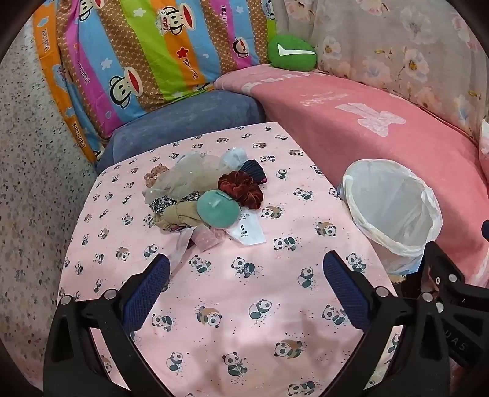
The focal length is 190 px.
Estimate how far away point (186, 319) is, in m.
0.220
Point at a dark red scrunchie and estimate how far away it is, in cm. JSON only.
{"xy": [238, 185], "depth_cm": 33.6}
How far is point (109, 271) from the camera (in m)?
0.278
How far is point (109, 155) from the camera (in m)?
0.800
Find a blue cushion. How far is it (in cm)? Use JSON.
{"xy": [211, 111], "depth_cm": 78.3}
